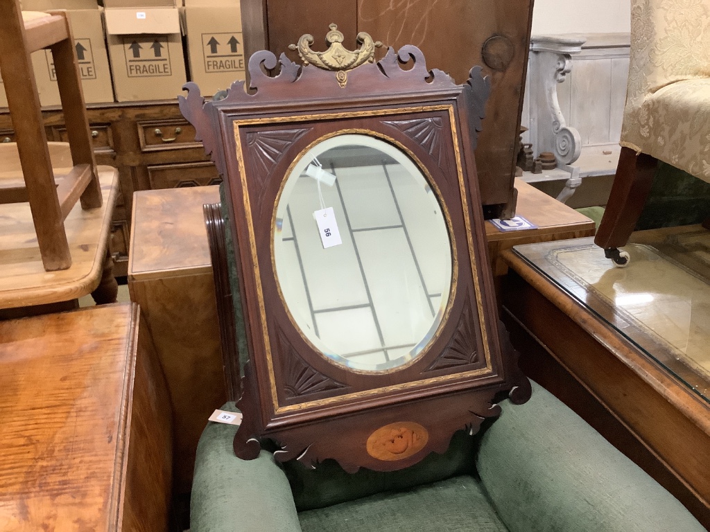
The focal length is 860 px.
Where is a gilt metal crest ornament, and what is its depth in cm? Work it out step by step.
Pixel: (337, 53)
Edge pixels: (289, 49), (374, 54)
Apparent size = sqrt((374 - 289)^2 + (54 - 49)^2) = 85 px
Physical size ≈ 15.6 cm
Depth = focal length * physical size / apparent size = 860 * 15.6 / 85 = 157.8 cm
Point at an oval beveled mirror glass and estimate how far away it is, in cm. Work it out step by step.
Pixel: (369, 258)
Edge pixels: (342, 136), (382, 370)
Apparent size = sqrt((382 - 342)^2 + (370 - 136)^2) = 237 px
Physical size ≈ 44.5 cm
Depth = focal length * physical size / apparent size = 860 * 44.5 / 237 = 161.5 cm
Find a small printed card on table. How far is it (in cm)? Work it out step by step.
Pixel: (512, 224)
Edge pixels: (489, 220), (537, 226)
Apparent size = sqrt((537 - 489)^2 + (226 - 220)^2) = 48 px
Physical size ≈ 11.3 cm
Depth = focal length * physical size / apparent size = 860 * 11.3 / 48 = 202.5 cm
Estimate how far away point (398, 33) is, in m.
1.761
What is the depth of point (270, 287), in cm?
151.8
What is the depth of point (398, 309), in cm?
161.3
